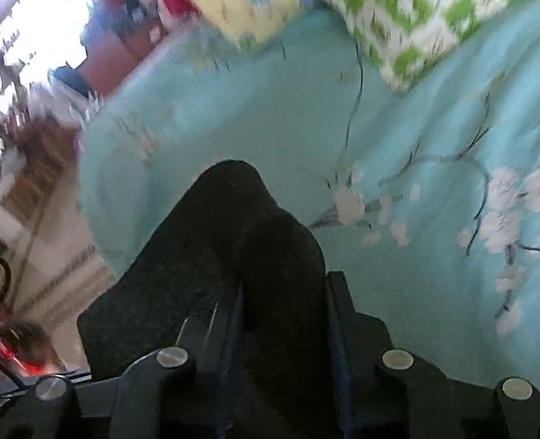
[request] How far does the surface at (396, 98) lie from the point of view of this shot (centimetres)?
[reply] Around 30.1 cm
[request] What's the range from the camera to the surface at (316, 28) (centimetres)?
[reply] Around 43.6 cm
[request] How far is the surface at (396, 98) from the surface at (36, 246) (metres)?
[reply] Around 3.714 m
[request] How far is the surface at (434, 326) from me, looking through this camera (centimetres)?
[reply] Around 18.9 cm
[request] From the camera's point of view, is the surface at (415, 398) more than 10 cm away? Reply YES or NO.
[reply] NO
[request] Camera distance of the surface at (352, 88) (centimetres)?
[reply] Around 34.2 cm
